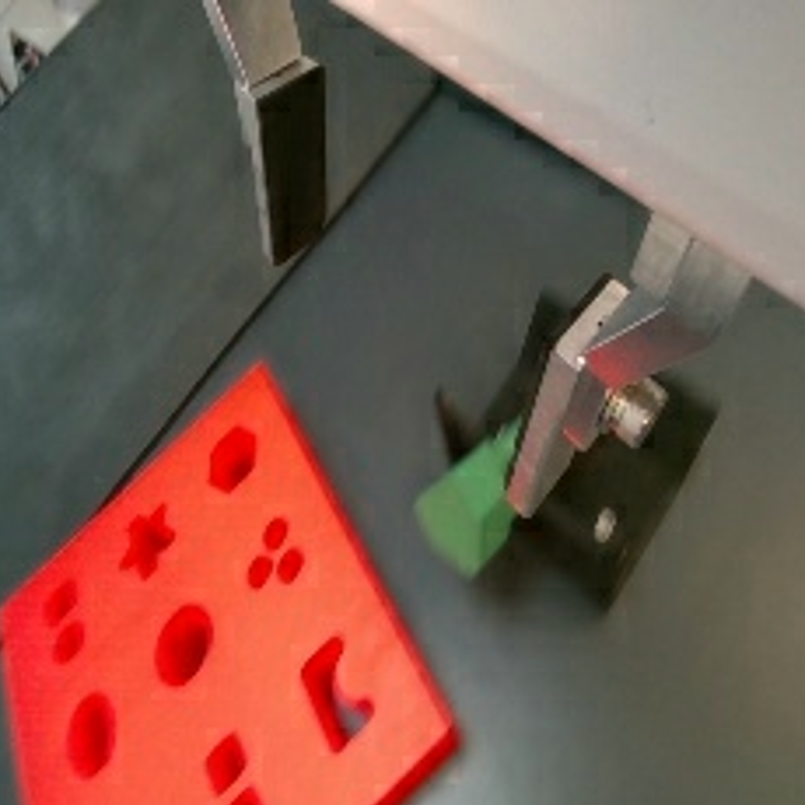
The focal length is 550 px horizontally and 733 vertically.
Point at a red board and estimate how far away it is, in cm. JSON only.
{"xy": [215, 687], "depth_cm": 31.9}
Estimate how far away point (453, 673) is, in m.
0.334
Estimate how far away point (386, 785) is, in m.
0.275
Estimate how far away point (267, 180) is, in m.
0.151
